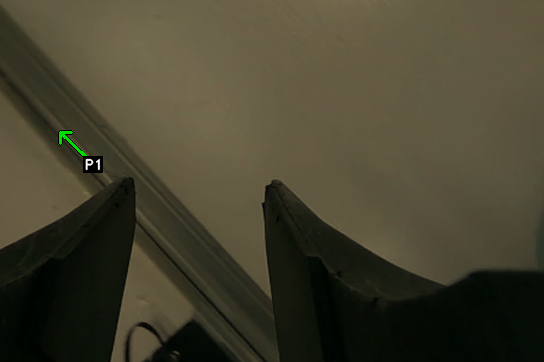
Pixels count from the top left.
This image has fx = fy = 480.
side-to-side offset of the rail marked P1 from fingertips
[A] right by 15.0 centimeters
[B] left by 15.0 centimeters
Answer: [B] left by 15.0 centimeters
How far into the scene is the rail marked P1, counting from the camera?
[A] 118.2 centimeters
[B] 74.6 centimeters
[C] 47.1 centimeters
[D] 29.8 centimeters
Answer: [C] 47.1 centimeters
